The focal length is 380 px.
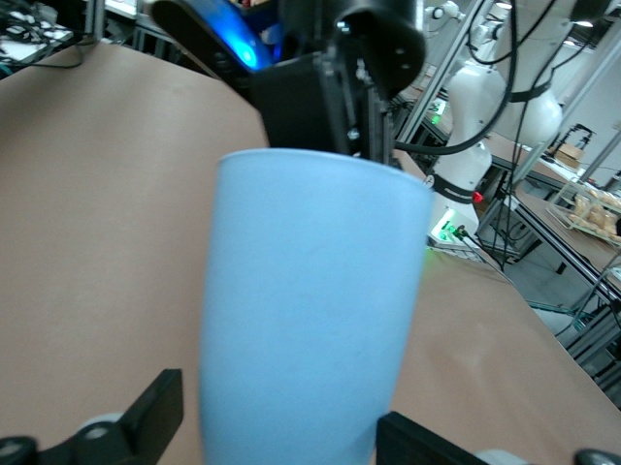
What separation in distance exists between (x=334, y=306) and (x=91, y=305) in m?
0.418

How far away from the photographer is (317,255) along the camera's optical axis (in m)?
0.122

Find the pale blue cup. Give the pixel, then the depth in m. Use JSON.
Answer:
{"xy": [310, 310], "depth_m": 0.124}

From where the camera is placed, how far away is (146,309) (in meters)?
0.465

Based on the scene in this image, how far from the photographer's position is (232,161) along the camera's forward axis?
0.437 ft

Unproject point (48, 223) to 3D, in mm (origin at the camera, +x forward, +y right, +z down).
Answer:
(516, -368, -19)

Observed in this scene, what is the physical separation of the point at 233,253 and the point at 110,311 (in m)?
0.387

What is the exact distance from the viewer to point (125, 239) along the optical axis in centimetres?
54.7

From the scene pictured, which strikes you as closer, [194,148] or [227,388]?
[227,388]

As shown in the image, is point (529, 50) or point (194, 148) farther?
point (194, 148)

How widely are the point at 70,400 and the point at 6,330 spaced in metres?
0.106

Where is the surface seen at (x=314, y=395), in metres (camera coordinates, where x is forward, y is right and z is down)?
(0.127, 0.000, 0.054)

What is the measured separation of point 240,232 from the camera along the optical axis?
5.13 inches

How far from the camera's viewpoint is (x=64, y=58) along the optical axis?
98.8 cm

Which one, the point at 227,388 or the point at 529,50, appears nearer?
the point at 227,388

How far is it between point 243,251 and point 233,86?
0.119 m

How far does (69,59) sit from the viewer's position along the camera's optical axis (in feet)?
3.258

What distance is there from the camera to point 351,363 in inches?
5.07
